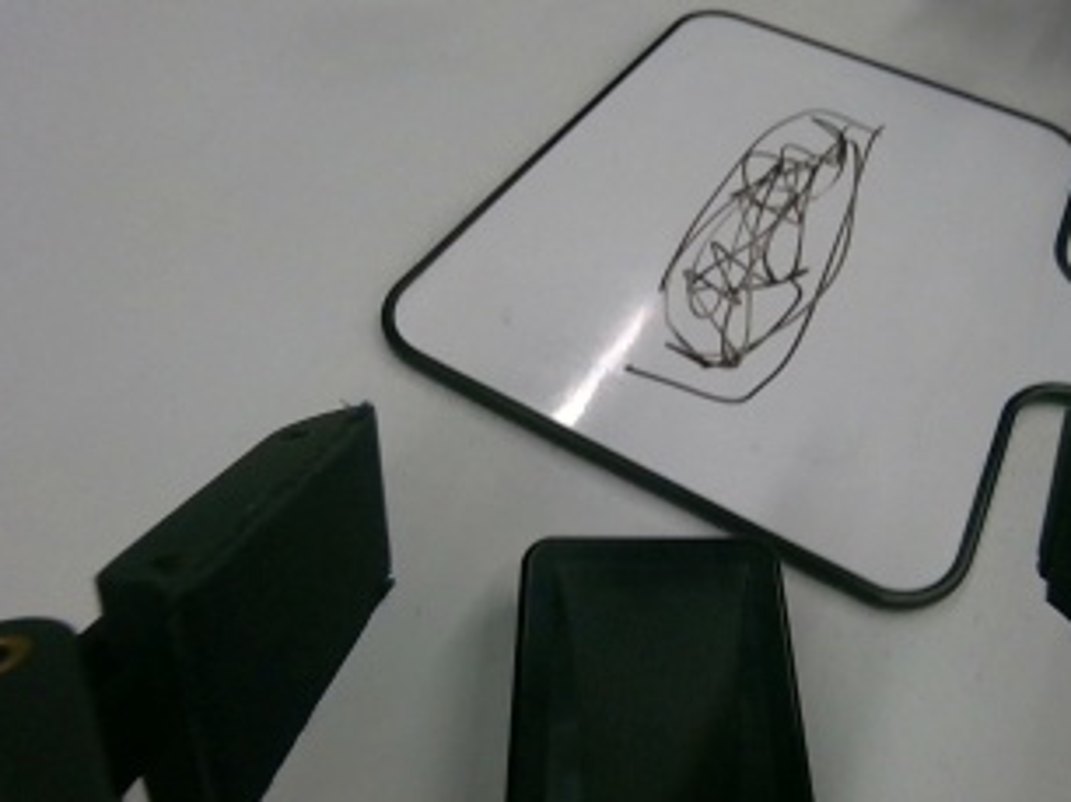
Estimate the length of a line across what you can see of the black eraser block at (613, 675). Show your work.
True size ≈ 4.8 cm
Edges: (516, 675), (792, 675)
Apparent size = 792 − 516 = 276 px
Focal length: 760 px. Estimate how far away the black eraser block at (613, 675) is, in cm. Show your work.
Distance = focal length × true size ÷ apparent size = 760 × 4.8 ÷ 276 = 13.2 cm
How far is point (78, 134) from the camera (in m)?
0.245
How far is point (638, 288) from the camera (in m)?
0.218
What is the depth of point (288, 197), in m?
0.235
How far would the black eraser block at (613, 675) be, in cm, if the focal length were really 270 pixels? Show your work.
Distance = focal length × true size ÷ apparent size = 270 × 4.8 ÷ 276 = 4.7 cm
